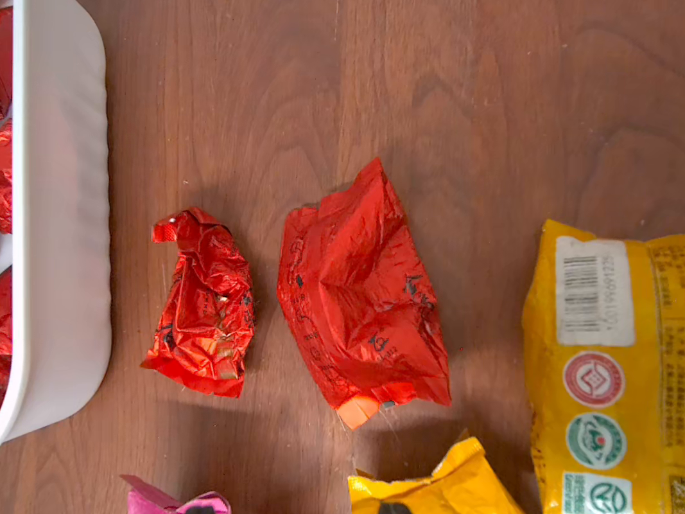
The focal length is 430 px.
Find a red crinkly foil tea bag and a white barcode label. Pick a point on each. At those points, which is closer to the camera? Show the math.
Red crinkly foil tea bag: pixel (355, 294), depth ≈ 16.8 cm
White barcode label: pixel (591, 265), depth ≈ 13.9 cm
Compare the depths: 13.9 < 16.8
Closer: white barcode label
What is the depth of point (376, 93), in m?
0.19
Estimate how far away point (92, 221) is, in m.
0.22
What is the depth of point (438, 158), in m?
0.18
